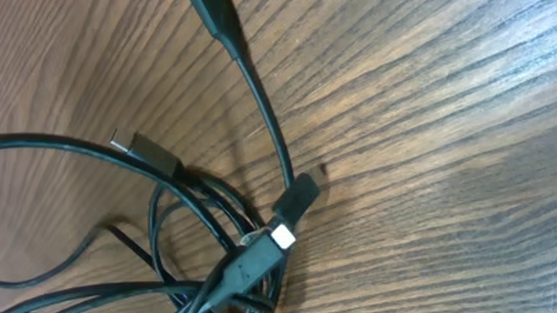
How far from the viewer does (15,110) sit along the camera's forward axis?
0.362 meters

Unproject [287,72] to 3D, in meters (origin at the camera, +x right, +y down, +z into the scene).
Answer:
(0.004, -0.036, 0.194)

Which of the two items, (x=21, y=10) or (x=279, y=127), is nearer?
(x=279, y=127)

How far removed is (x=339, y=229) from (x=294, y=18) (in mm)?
92

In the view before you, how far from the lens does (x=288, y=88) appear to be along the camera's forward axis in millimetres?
196

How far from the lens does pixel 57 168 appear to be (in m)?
0.346

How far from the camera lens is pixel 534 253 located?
5.77 inches

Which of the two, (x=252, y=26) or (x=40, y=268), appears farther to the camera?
(x=40, y=268)

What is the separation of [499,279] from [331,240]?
7.4cm

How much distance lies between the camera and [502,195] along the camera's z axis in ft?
0.490

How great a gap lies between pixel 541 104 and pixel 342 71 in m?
0.074

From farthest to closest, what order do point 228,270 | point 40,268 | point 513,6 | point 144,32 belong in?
point 40,268 > point 144,32 > point 228,270 > point 513,6

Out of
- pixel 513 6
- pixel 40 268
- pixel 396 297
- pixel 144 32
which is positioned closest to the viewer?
pixel 513 6

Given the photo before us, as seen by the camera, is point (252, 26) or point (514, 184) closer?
point (514, 184)

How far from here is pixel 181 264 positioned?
0.281 meters

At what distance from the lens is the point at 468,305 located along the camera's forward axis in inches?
6.58

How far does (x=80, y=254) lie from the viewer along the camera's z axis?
1.184ft

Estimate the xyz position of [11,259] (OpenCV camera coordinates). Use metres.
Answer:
(-0.257, 0.101, 0.456)

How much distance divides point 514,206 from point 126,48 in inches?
8.38

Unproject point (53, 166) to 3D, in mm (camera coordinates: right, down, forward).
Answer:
(-165, 8, 349)

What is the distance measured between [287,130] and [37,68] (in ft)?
0.691

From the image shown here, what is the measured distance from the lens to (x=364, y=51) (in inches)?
6.68

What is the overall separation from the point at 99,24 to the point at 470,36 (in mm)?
206
